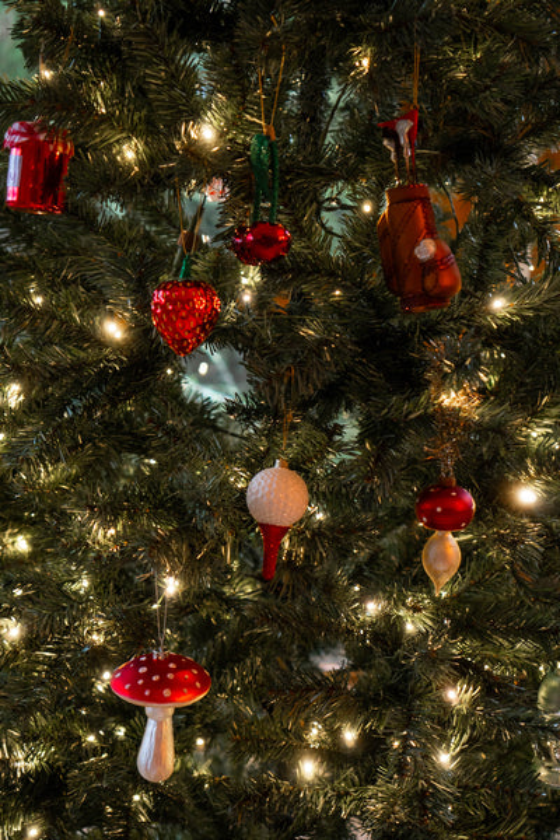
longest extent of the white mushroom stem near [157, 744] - 2 inches
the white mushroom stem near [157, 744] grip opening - 1 inch
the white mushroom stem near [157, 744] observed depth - 32 inches
